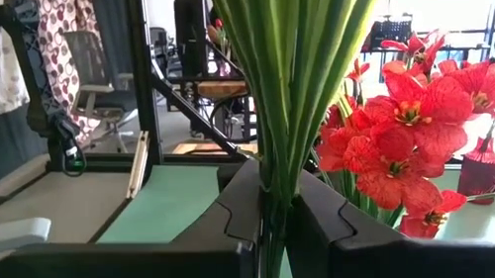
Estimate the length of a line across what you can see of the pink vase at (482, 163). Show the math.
Actual span ≈ 10.5 cm
Edge pixels: (476, 194), (487, 138)
Span in pixels = √((487 − 476)² + (194 − 138)²) = 57 px
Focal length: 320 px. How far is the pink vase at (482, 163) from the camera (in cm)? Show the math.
Depth = focal length × actual span / span in pixels = 320 × 10.5 / 57 = 58.9 cm
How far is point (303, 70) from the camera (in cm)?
7.9
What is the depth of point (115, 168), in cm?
79.5
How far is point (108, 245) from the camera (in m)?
0.04
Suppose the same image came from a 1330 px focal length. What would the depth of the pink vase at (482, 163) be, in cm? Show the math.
Depth = focal length × actual span / span in pixels = 1330 × 10.5 / 57 = 245.0 cm
